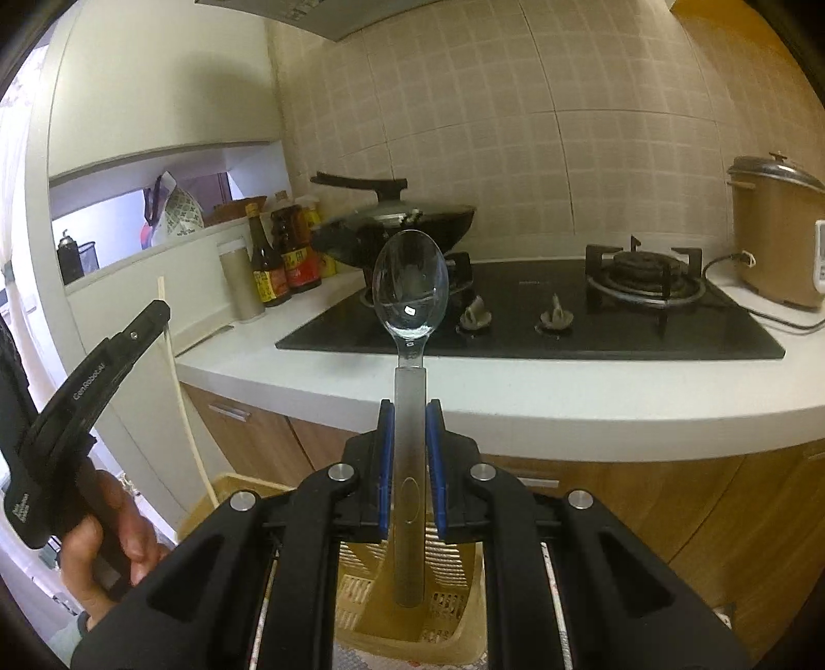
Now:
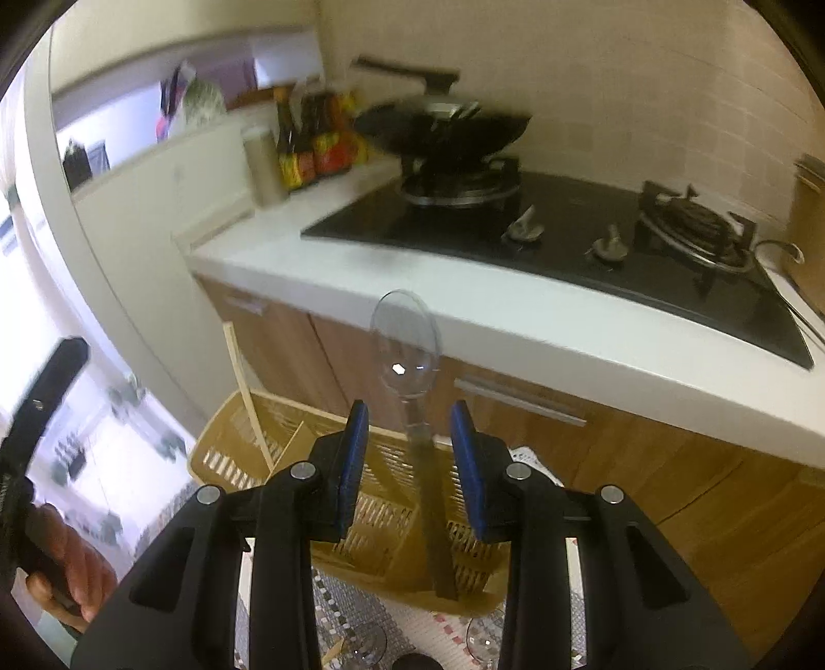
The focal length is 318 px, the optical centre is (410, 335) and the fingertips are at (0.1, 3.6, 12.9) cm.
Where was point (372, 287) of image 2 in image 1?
[342, 389]
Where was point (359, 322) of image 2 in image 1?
[332, 423]
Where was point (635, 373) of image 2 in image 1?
[601, 423]
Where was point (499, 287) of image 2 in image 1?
[454, 375]
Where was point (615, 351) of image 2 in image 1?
[577, 409]
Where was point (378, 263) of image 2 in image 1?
[346, 367]
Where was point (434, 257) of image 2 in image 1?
[395, 357]
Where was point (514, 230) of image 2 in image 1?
[466, 320]
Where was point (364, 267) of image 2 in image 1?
[334, 371]
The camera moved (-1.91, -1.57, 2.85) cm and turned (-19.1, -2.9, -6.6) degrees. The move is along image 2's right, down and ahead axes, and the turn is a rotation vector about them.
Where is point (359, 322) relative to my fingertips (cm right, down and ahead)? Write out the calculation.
Match in image 1: (332, 423)
Lens distortion: too large to triangulate
Estimated depth ≈ 33.4 cm
Right of the camera = (x - centre x) * depth / focal length = (359 - 410) * 33.4 / 318 = -5.4 cm
Down from the camera = (y - centre y) * depth / focal length = (322 - 335) * 33.4 / 318 = -1.4 cm
Offset = (right, down, depth) - fingertips = (-5.4, -1.4, 33.4) - (0.1, 3.6, 12.9) = (-5.5, -5.0, 20.5) cm
Between the fingers? no
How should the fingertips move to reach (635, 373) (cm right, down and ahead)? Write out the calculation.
Match in image 1: (601, 423)
Lens distortion: too large to triangulate
Estimated depth ≈ 19.3 cm
Right of the camera ≈ 16.8 cm
Down from the camera ≈ 2.9 cm
Offset = (right, down, depth) - fingertips = (16.8, 2.9, 19.3) - (0.1, 3.6, 12.9) = (16.7, -0.7, 6.4) cm
Between the fingers? no
